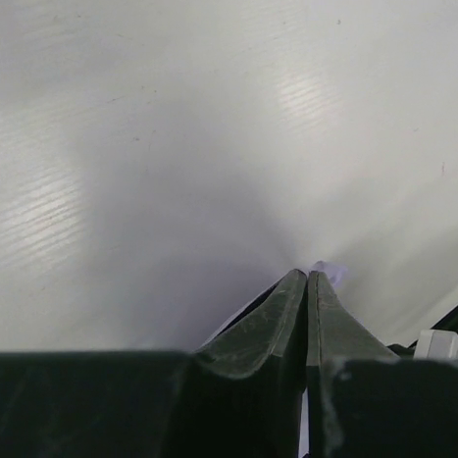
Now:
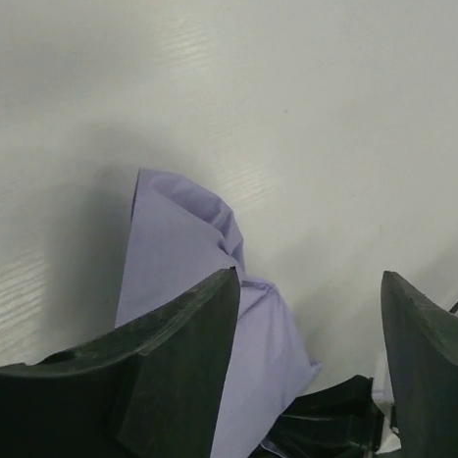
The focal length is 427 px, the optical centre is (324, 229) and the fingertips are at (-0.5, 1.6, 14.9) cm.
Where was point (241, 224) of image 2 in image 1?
[277, 160]
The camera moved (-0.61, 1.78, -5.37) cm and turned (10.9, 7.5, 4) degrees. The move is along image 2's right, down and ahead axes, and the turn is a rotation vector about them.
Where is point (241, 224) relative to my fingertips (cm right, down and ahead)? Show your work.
Match in image 1: (277, 160)
Lens distortion: small
Corrected for the turn = (277, 160) rotated by (-10.9, -7.5, -4) degrees = (218, 247)
Shift in x = 218 − 241 = -23 px
Pixels from centre = 218 − 324 = -106 px
Depth = (focal length × move right − pixels from centre × move ahead) / shift = (427 × (-0.61) − (-106) × (-5.37)) / (-23) = (-260.47 − 569.22) / (-23) = -829.69 / (-23) = 36.1 cm
Right of the camera = (x − centre x) × depth / focal length = (241 − 324) × 36.1 / 427 = -7.0 cm
Down from the camera = (y − centre y) × depth / focal length = (224 − 229) × 36.1 / 427 = -0.4 cm
From the fingertips = (right, down, depth) − fingertips = (-7.0, -0.4, 36.1) − (-0.5, 1.6, 14.9) = (-6.5, -2.0, 21.2) cm
Between the fingers? no
